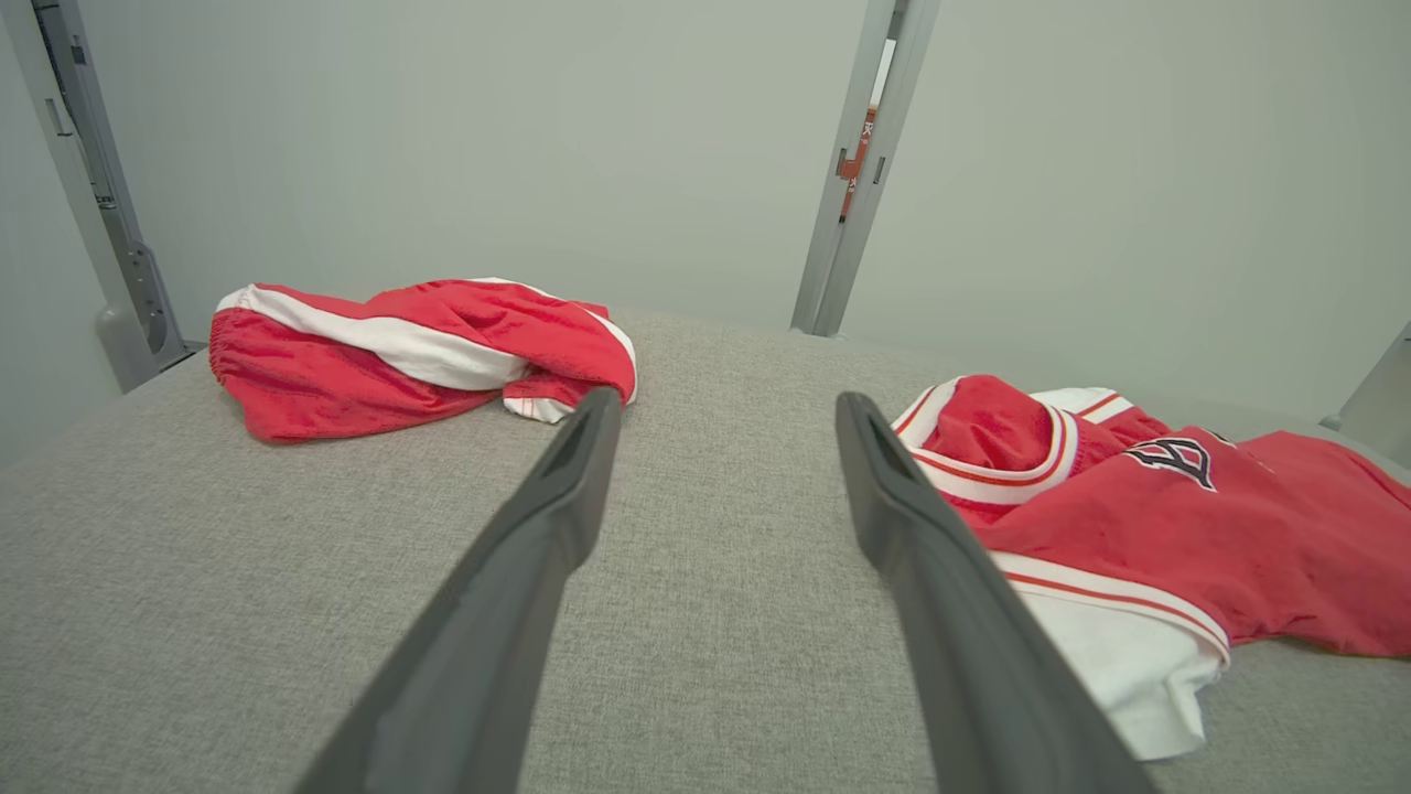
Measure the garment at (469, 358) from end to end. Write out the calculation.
Physical size ≈ 23.0 cm
Edge pixels: (211, 365), (634, 354)
Size in the image = √((634 − 211)² + (365 − 354)²) = 423 px
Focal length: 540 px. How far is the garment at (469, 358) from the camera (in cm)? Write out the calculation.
Distance from the camera = focal length × physical size ÷ size in the image = 540 × 23.0 ÷ 423 = 29.4 cm
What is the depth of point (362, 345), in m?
0.282
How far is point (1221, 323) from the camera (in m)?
0.809
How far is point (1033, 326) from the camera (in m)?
0.814
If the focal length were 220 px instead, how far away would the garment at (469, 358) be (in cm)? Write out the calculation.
Distance from the camera = focal length × physical size ÷ size in the image = 220 × 23.0 ÷ 423 = 12.0 cm
